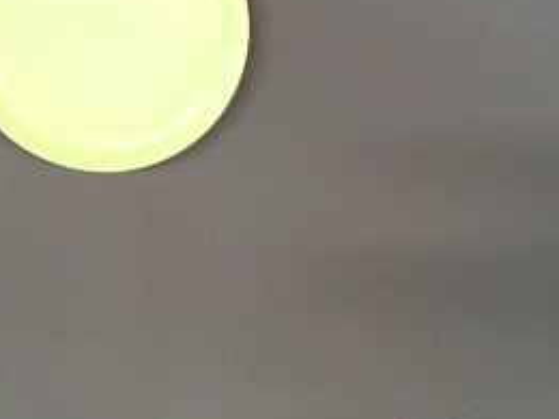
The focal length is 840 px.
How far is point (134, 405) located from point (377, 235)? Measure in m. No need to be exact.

Around 0.21 m, point to point.

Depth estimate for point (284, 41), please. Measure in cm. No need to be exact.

It's about 53 cm away.

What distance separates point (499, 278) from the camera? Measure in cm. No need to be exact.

59 cm from the camera.

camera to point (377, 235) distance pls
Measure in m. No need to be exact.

It's roughly 0.57 m from the lens.

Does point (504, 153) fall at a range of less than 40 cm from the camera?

No

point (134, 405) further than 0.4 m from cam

Yes

